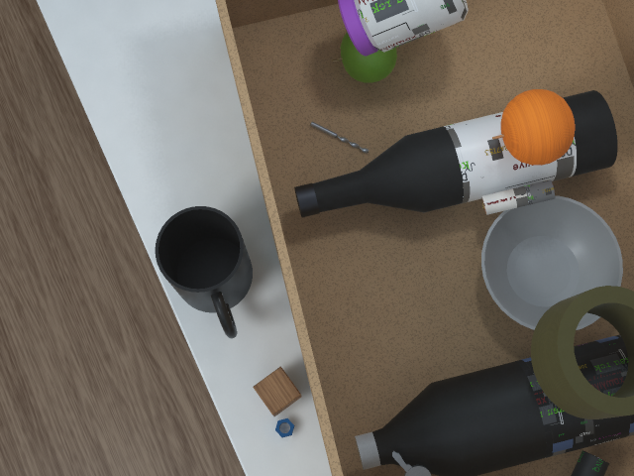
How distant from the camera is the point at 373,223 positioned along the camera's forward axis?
0.93 meters

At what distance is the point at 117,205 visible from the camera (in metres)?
1.79

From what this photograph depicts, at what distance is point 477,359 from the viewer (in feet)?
2.95

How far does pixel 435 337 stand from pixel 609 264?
7.00 inches

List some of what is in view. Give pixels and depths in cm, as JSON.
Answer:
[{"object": "mug", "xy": [205, 262], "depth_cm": 92.3}, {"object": "battery", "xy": [518, 197], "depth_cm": 87.5}]

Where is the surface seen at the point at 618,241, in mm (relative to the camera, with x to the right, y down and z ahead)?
(296, 3, 925)

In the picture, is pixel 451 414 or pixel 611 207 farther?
pixel 611 207

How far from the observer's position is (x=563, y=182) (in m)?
0.94

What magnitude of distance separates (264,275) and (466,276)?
196mm

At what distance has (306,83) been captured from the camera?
3.172 feet

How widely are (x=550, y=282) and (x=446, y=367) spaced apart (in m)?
0.13

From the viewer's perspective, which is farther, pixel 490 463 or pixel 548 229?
pixel 548 229

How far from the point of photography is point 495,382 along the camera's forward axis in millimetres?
818

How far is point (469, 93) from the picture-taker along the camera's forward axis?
96.3 cm

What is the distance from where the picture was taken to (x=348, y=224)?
0.93 m

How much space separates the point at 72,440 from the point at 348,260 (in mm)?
959

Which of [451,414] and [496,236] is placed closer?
[451,414]

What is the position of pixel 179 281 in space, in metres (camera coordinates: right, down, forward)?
(-0.133, 0.042, 0.918)
